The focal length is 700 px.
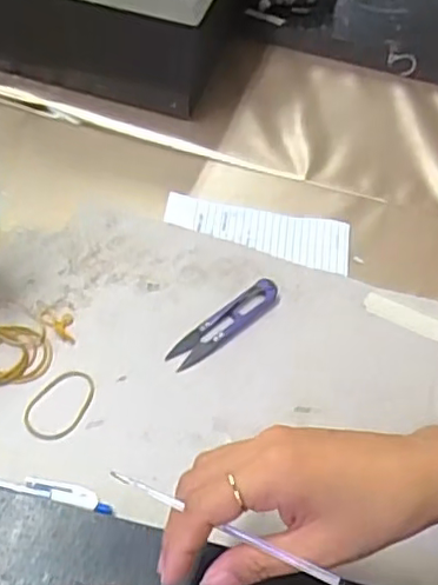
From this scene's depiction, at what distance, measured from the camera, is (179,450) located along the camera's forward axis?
0.45 m

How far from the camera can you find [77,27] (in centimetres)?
64.2

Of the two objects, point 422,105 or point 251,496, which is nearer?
point 251,496

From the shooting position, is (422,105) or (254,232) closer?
(254,232)

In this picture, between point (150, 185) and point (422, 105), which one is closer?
point (150, 185)

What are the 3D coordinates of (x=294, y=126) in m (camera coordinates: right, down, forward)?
(0.070, -0.152, 0.678)

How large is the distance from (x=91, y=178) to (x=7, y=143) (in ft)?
0.27

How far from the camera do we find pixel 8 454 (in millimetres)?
430

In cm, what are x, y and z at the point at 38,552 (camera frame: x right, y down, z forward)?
(-10.0, 14.3, 37.3)

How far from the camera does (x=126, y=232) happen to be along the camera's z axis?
0.56 m

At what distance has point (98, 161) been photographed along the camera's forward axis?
2.044 feet

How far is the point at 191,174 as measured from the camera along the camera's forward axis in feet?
2.06

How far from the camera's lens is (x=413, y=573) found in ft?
1.32

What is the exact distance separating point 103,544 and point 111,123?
410 mm

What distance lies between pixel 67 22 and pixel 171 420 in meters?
0.38

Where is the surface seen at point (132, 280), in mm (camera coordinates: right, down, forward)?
(-66, -8, 537)

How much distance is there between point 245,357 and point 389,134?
291mm

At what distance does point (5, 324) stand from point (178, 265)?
0.456ft

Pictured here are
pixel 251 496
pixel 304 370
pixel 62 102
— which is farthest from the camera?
pixel 62 102

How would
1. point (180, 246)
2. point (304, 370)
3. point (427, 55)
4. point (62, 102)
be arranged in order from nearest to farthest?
point (304, 370), point (180, 246), point (62, 102), point (427, 55)

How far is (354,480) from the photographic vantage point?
30.6cm

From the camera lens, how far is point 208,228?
1.888ft

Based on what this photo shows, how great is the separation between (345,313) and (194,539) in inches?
10.55
